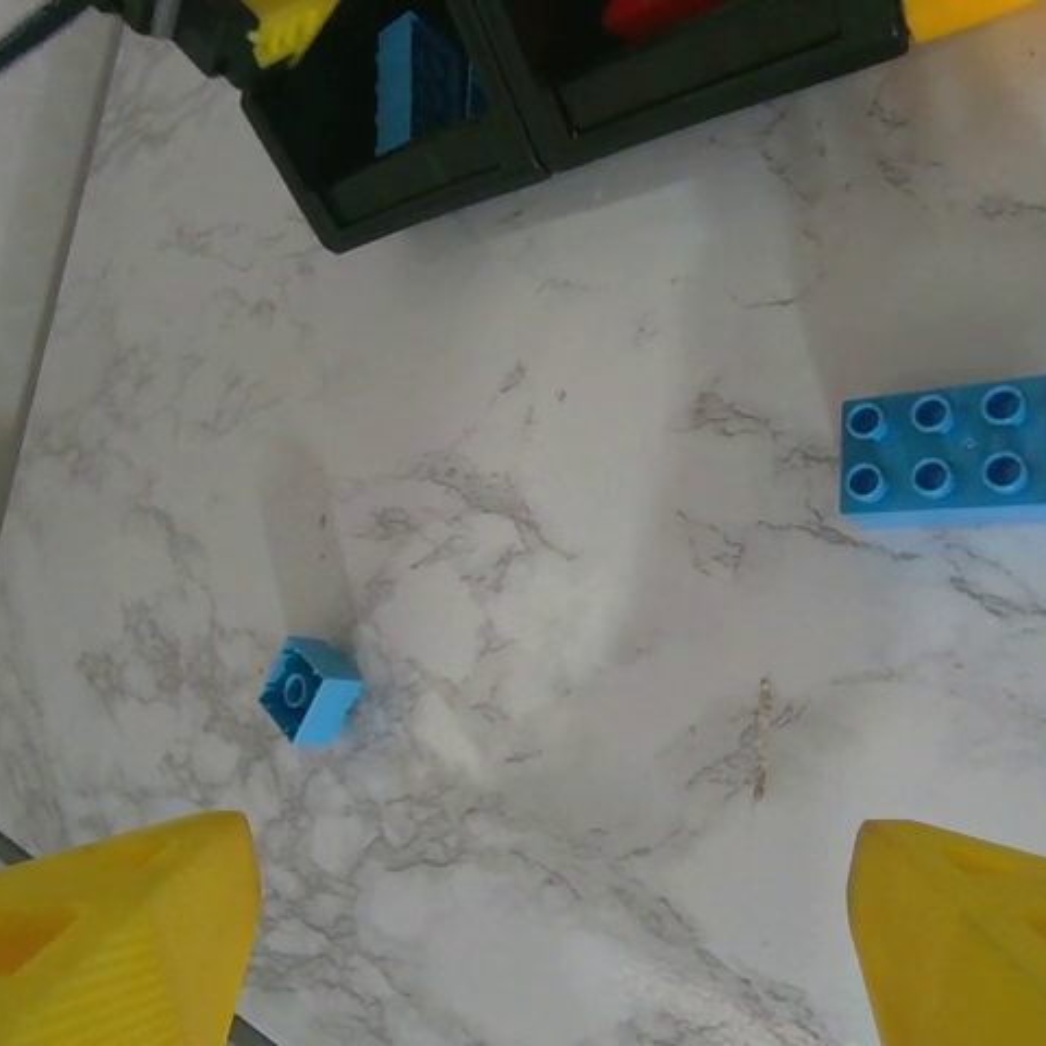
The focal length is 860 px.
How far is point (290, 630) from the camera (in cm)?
38.3
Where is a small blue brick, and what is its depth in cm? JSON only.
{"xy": [310, 694], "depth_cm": 33.2}
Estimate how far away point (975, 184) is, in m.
0.24
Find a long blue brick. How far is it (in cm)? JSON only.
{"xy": [986, 445], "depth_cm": 20.4}
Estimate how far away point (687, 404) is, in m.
0.28
